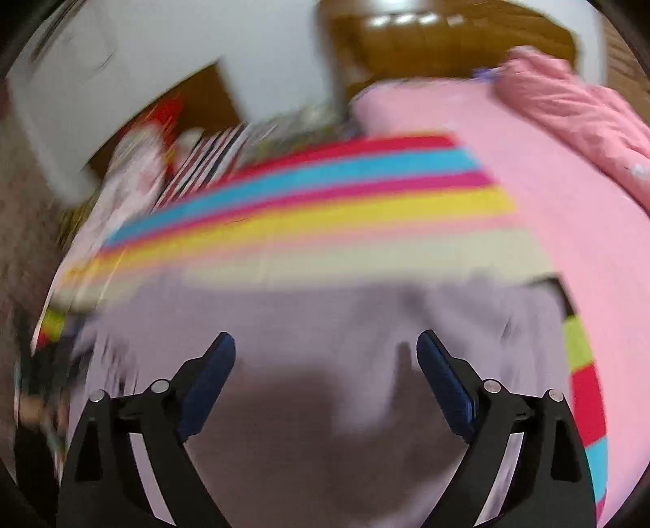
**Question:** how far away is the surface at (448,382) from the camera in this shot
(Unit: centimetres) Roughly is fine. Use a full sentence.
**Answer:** Along the camera's viewing axis, the surface at (448,382) is 8 centimetres out.

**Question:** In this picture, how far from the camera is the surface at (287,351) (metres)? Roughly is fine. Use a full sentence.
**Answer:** Relative to the camera, the surface at (287,351) sits at a depth of 0.16 metres.

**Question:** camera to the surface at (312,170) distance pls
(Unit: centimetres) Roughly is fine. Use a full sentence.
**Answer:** Looking through the camera, the surface at (312,170) is about 29 centimetres away.

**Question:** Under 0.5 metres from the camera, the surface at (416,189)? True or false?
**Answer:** True.

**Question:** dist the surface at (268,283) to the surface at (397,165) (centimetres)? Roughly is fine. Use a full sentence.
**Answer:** Between the surface at (268,283) and the surface at (397,165), the distance is 19 centimetres.

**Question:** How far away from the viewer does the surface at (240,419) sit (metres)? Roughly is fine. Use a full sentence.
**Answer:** The surface at (240,419) has a depth from the camera of 0.13 metres.

